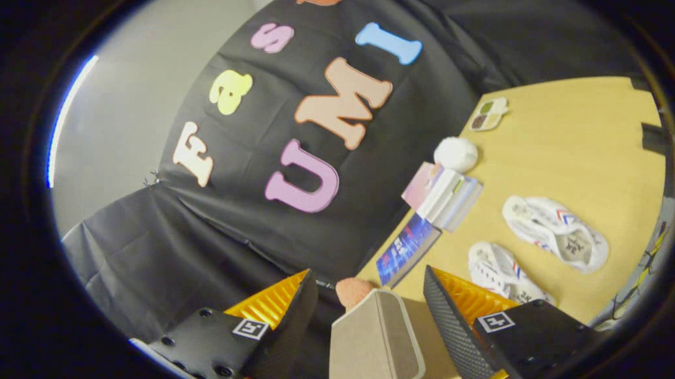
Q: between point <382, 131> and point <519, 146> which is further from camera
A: Point <382, 131>
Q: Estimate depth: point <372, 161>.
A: 35 inches
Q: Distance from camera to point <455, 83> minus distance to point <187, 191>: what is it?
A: -10 inches
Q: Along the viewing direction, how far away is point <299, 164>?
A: 37 inches
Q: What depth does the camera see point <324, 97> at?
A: 33 inches
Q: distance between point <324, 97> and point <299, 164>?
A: 14 inches
